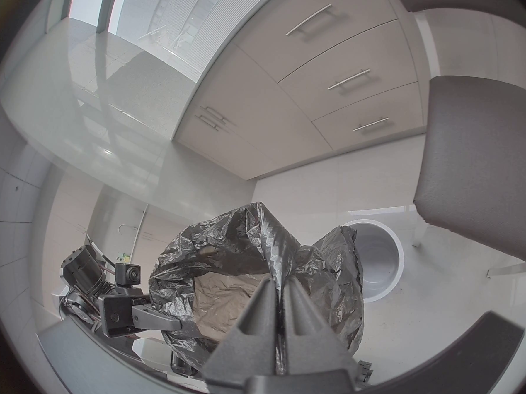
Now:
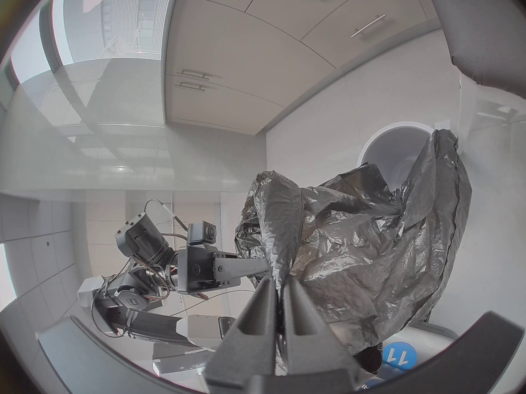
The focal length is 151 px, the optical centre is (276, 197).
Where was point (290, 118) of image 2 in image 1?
[282, 176]
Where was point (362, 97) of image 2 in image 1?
[347, 180]
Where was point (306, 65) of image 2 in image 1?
[310, 141]
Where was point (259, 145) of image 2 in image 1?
[247, 190]
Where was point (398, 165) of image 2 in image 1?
[362, 247]
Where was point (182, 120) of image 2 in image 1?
[187, 144]
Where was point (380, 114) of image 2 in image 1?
[358, 199]
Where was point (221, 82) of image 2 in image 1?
[235, 130]
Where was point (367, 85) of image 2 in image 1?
[354, 170]
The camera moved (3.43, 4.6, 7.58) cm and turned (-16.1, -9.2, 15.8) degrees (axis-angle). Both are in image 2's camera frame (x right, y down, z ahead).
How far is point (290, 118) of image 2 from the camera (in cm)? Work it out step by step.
Match in image 1: (282, 176)
Lens distortion: too large to triangulate
Depth by eye ≈ 96.9 cm
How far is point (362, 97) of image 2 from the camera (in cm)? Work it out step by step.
Match in image 1: (347, 180)
Lens distortion: too large to triangulate
Depth by eye ≈ 54.4 cm
